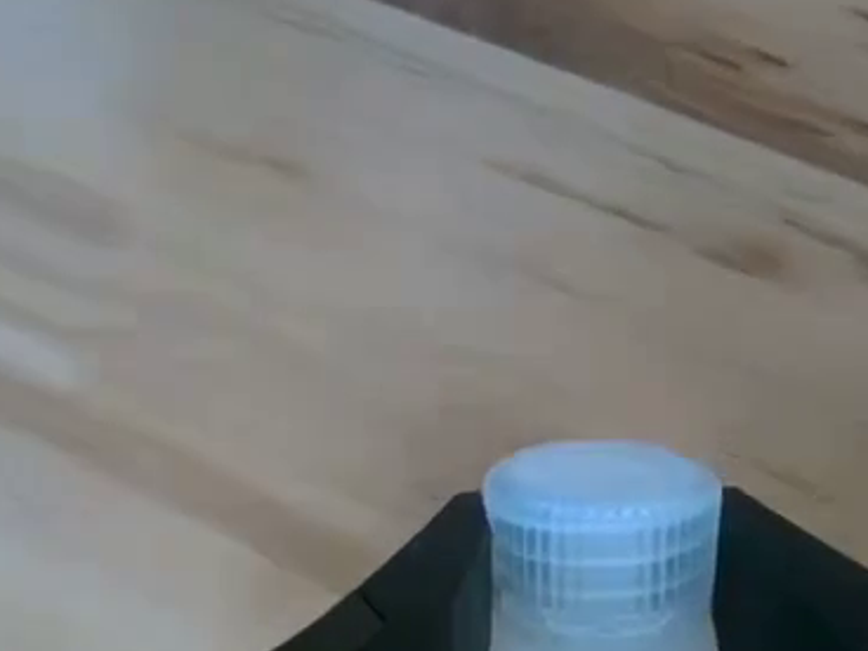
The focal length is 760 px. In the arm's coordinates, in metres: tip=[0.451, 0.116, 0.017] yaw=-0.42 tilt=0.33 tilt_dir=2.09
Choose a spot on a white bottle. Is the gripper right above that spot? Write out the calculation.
White bottle: pixel (600, 593)
Spot straight below the gripper: (601, 523)
Error right in the image ≈ 0.002 m
Error up in the image ≈ -0.005 m
Image right, in the arm's axes = (cos(yaw), sin(yaw)) = (cos(-0.42), sin(-0.42)) = (0.913, -0.408)
Image up, in the arm's axes = (-sin(yaw), cos(yaw)) = (0.408, 0.913)
Move = error right · image right + error up · image up = 0.002 · (0.913, -0.408) + (-0.005) · (0.408, 0.913) = (0.000, -0.005) m
New position = tip + move = (0.451, 0.116) + (0.000, -0.005) = (0.451, 0.111) m
Length of the move = √(0.000² + (-0.005)²) = 0.005 m
Lined up (within 0.02 m)? 0.005 < 0.02, so yes
